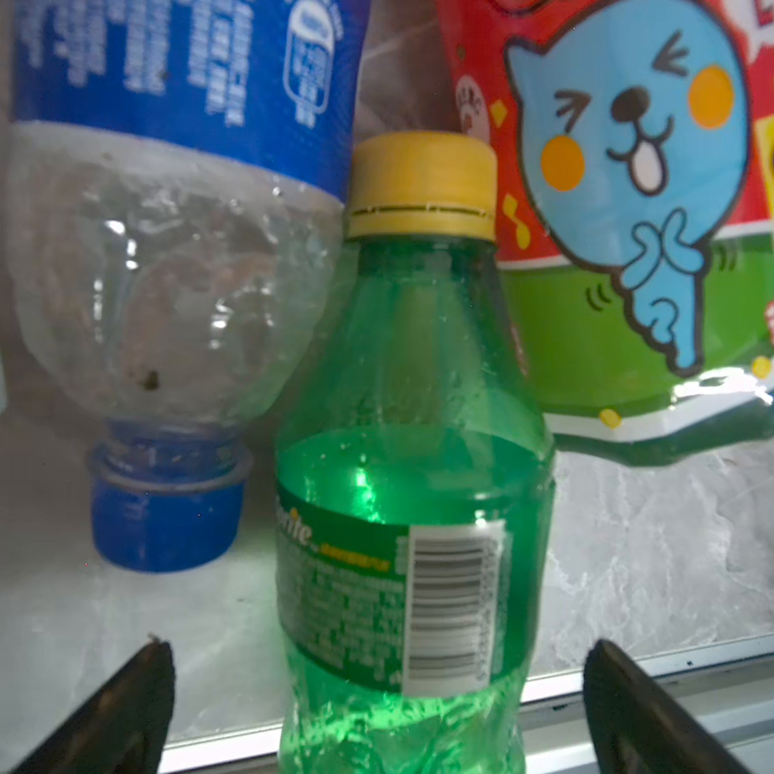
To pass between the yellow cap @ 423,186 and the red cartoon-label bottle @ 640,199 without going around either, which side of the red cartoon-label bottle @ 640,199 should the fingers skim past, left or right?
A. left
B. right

A.

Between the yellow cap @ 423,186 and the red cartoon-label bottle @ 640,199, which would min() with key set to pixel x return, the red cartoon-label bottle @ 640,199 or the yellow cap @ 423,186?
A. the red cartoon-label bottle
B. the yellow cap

B.

